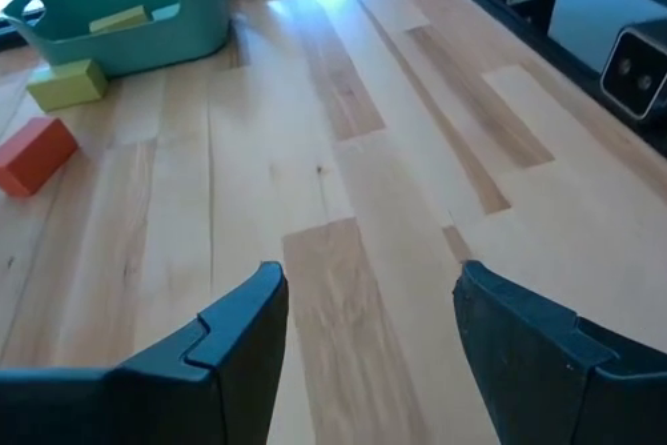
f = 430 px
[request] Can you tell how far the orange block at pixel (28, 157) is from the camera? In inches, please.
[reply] 13.0 in
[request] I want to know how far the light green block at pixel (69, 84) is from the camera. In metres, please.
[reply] 0.407 m
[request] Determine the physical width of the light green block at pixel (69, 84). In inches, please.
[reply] 1.5 in
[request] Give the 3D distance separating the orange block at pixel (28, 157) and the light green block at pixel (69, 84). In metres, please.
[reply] 0.111 m
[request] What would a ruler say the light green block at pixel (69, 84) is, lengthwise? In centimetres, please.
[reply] 7.0 cm
